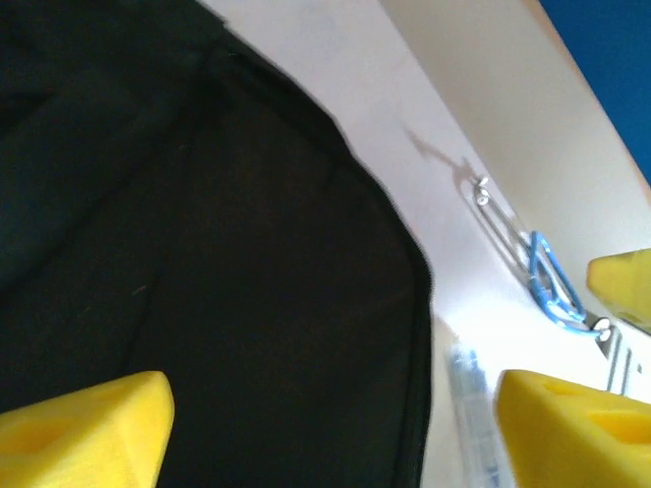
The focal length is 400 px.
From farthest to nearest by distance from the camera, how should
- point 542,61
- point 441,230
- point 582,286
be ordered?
point 582,286, point 542,61, point 441,230

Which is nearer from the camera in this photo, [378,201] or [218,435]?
[218,435]

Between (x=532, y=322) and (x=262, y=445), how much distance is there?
1.301 ft

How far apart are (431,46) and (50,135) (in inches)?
22.22

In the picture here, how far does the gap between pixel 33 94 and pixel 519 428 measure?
201 millimetres

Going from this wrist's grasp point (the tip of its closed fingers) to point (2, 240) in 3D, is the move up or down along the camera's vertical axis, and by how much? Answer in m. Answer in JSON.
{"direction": "up", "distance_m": 0.035}

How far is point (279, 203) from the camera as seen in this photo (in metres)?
0.236

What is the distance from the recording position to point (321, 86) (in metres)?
0.390

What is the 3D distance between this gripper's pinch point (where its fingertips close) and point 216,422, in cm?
10.9

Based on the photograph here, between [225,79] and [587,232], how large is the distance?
0.558 m

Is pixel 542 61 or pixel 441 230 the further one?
pixel 542 61

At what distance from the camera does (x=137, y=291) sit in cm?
18.4

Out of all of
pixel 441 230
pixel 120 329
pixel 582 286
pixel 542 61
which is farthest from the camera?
pixel 582 286

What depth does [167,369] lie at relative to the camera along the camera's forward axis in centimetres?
17.8

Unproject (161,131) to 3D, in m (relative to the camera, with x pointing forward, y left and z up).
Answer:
(0.201, 0.083, 0.056)

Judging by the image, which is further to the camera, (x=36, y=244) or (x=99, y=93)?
(x=99, y=93)

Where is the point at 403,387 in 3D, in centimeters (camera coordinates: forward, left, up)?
(20.8, -4.0, -7.6)

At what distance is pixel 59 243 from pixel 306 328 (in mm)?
119

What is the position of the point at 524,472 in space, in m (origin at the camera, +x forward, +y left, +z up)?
(0.083, -0.041, -0.048)

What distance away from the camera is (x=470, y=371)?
363mm

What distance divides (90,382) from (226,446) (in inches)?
2.48

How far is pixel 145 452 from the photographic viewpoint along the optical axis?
0.275ft

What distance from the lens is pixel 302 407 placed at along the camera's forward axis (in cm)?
19.3

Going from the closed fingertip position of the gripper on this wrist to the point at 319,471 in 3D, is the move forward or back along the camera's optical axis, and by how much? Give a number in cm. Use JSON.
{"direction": "forward", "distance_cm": 8.4}

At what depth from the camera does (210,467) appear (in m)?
0.168

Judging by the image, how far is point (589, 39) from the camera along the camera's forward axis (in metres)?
0.475

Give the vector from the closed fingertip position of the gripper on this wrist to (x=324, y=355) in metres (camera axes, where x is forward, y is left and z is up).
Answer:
(0.115, 0.002, -0.025)
